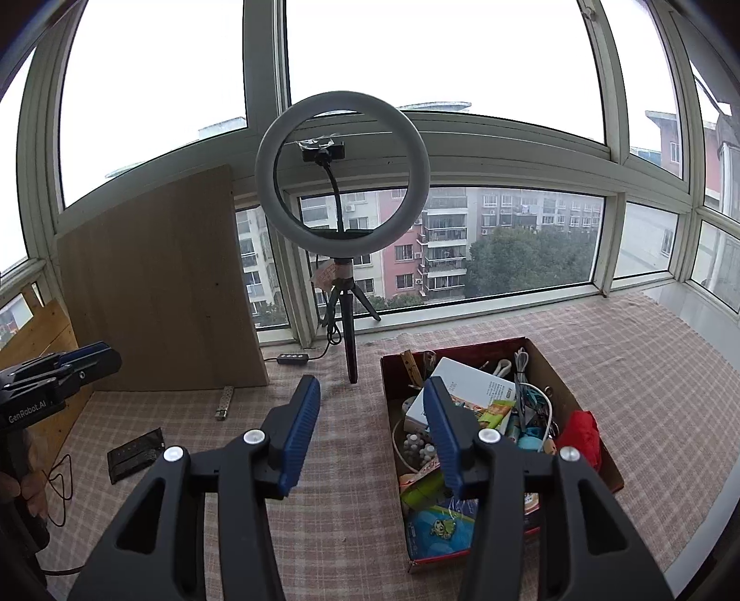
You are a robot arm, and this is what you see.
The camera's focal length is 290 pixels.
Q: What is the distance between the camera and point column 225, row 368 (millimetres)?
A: roughly 485 millimetres
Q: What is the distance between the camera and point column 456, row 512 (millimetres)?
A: roughly 198 millimetres
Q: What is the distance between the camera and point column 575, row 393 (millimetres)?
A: roughly 399 millimetres
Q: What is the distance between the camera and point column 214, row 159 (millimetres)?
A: roughly 396 millimetres
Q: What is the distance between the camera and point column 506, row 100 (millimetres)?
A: roughly 463 millimetres
